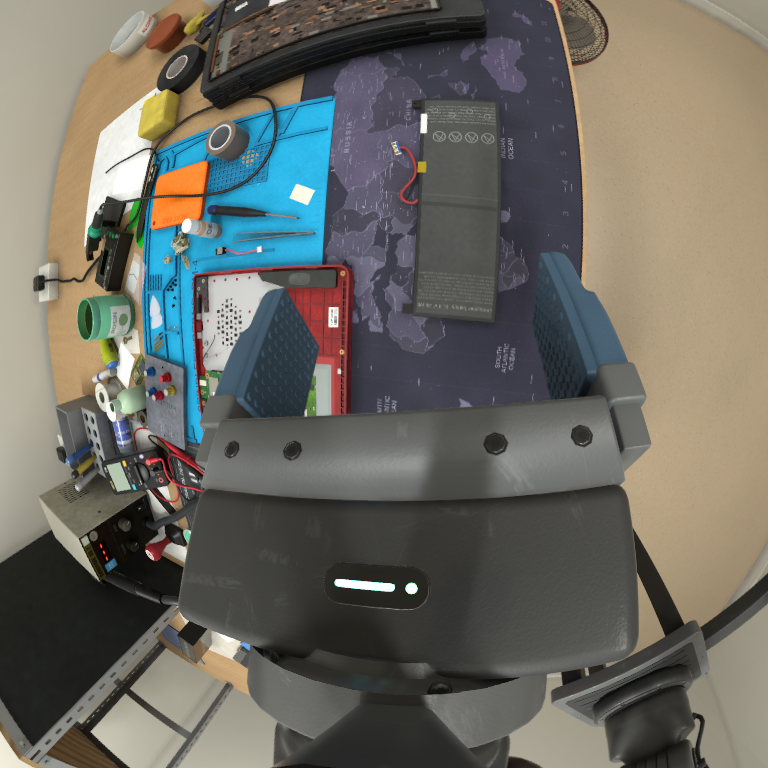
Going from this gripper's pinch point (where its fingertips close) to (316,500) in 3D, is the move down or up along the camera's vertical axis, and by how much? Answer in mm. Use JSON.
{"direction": "down", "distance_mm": 55}

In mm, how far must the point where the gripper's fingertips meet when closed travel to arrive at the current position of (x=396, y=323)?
201

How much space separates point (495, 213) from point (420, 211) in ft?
0.234

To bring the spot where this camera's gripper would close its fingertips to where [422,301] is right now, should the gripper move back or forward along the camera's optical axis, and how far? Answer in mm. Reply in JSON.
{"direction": "forward", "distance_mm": 182}

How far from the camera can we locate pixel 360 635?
0.046 meters

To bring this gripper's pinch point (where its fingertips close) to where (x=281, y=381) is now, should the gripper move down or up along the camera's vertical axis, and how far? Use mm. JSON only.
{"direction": "down", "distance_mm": 31}

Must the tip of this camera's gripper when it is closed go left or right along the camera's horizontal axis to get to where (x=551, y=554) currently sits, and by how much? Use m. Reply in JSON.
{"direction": "right", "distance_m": 0.016}

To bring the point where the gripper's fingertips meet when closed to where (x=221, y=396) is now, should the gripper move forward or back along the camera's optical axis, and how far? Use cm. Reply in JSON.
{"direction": "back", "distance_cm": 3.2}

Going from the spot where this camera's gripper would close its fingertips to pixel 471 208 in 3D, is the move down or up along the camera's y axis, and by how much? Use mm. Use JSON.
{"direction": "up", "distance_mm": 133}

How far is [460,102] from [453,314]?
227 millimetres

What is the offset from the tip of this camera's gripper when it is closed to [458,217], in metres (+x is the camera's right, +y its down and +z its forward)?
(0.058, -0.125, 0.154)

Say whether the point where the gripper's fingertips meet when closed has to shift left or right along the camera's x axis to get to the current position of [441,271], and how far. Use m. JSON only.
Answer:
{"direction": "right", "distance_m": 0.042}

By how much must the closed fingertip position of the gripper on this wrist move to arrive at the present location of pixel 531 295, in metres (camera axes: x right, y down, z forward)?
(0.128, -0.052, 0.161)

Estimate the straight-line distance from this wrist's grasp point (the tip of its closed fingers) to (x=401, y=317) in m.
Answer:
0.200

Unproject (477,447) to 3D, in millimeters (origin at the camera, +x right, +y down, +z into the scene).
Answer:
(18, 12, 62)

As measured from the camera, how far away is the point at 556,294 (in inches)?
3.54

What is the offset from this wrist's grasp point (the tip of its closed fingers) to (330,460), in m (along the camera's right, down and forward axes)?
(-0.023, 0.047, -0.059)

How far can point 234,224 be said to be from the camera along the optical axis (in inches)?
13.36

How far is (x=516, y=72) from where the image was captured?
0.225 m
